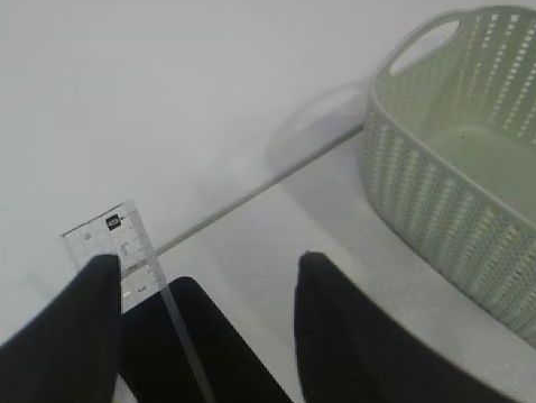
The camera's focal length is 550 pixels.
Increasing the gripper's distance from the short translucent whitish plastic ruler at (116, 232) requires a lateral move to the right.
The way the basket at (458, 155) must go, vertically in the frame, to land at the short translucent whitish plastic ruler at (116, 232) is down.
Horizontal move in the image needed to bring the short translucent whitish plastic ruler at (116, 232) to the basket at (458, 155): right.
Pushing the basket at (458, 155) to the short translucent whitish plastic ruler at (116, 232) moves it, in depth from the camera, closer
